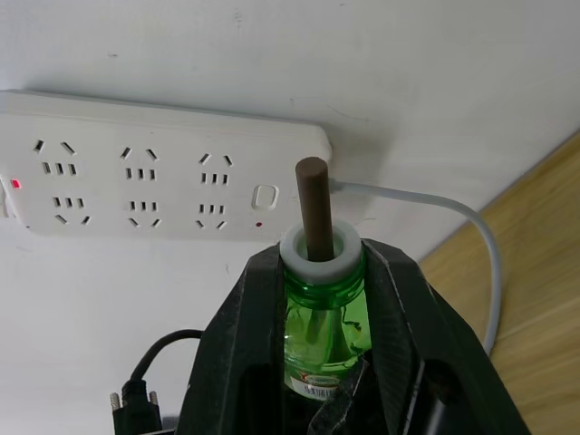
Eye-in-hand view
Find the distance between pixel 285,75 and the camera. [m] 0.192
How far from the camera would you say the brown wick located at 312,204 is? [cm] 8.1
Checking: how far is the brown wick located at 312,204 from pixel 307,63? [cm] 13.4
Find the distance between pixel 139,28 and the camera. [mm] 163
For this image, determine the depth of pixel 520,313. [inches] 10.6
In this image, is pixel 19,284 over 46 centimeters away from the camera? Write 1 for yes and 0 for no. 0
